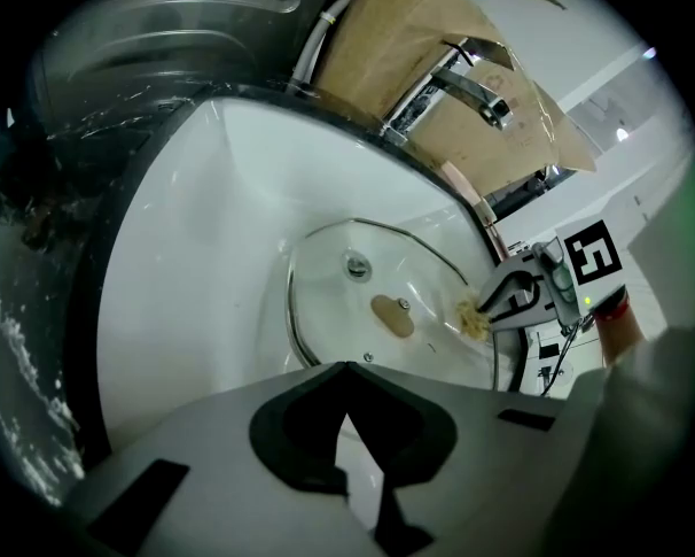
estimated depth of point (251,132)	0.129 metres
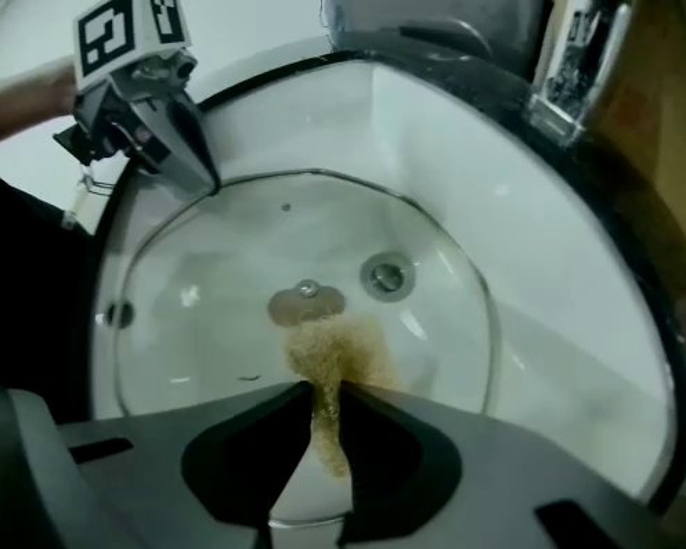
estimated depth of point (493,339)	0.159 metres
